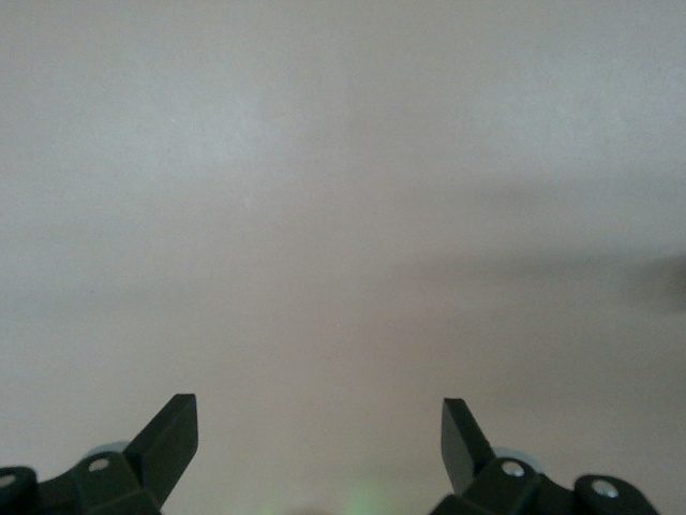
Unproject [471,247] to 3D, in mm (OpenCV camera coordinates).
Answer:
(170, -20, 566)

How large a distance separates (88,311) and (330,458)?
428 millimetres

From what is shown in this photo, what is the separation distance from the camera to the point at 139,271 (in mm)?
585

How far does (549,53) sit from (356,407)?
1.789ft

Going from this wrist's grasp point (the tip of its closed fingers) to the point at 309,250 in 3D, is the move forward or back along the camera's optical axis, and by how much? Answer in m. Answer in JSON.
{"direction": "forward", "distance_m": 0.408}

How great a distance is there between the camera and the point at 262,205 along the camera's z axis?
55.9 cm

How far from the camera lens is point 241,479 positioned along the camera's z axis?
0.666m

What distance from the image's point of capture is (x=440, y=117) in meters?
0.527

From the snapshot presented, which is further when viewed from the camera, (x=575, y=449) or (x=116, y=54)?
(x=575, y=449)

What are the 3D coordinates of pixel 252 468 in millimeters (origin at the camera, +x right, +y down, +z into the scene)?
(-150, 330, 661)

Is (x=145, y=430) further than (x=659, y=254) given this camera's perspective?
No

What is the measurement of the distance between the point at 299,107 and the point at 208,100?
117 mm

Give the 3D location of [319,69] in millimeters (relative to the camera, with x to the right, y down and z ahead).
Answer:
(-33, -241, 516)

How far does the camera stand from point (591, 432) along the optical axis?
2.071 feet

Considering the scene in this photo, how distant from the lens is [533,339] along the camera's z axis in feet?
1.957

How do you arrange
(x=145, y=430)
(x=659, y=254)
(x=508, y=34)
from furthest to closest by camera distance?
(x=659, y=254) → (x=508, y=34) → (x=145, y=430)

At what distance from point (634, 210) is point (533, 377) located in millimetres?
269

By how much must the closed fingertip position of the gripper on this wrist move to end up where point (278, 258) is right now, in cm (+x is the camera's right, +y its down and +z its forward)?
(-8.4, -6.8, 41.2)

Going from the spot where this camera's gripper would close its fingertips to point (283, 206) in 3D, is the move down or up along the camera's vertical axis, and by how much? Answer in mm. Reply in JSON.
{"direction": "up", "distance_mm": 137}

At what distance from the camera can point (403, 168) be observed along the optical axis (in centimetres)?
54.3

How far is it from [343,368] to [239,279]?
20.0cm

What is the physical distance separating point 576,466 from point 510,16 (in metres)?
0.654

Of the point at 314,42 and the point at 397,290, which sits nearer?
the point at 314,42

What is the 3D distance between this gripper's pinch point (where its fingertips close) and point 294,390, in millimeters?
484

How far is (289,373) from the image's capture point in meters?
0.619

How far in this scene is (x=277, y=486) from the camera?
0.668 metres

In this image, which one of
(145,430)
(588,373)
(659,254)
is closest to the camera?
(145,430)
